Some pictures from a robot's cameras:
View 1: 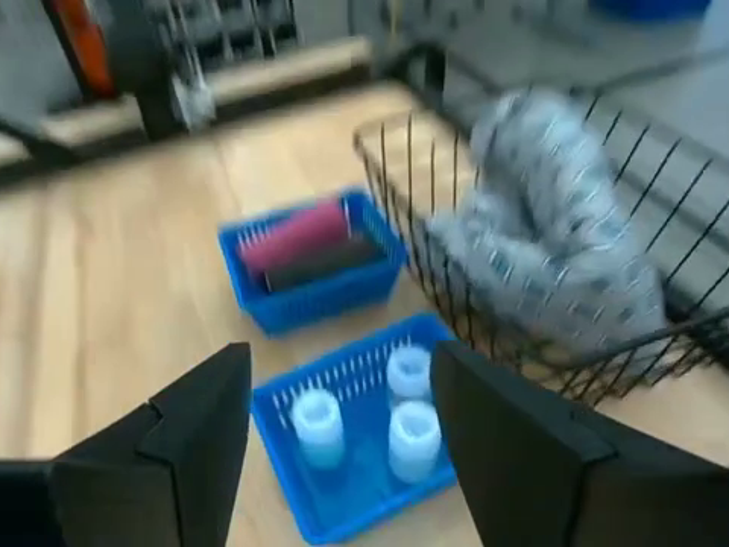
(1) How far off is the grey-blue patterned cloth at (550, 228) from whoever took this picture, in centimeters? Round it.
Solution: 33 cm.
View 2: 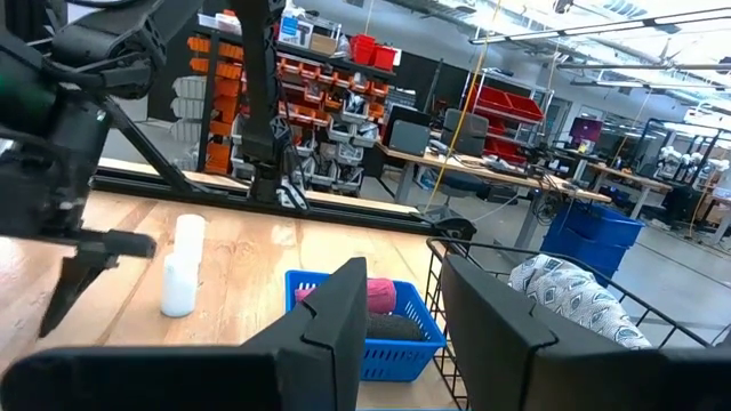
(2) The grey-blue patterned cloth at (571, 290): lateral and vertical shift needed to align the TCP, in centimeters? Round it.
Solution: 19 cm right and 15 cm down.
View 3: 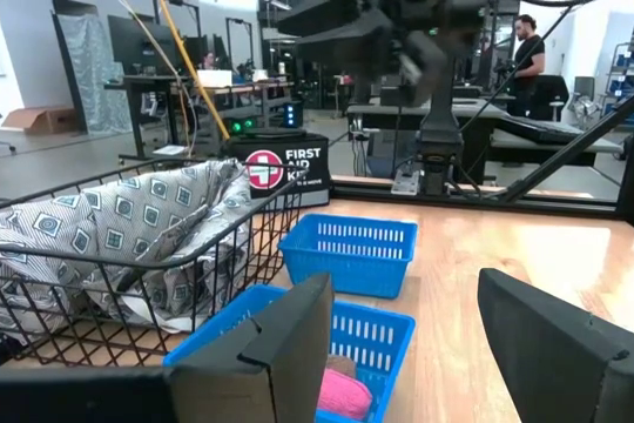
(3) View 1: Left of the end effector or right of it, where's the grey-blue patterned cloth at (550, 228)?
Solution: Right.
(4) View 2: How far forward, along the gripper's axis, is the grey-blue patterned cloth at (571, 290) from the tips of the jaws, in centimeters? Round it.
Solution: 22 cm.
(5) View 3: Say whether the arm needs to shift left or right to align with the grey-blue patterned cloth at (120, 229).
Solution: Left.
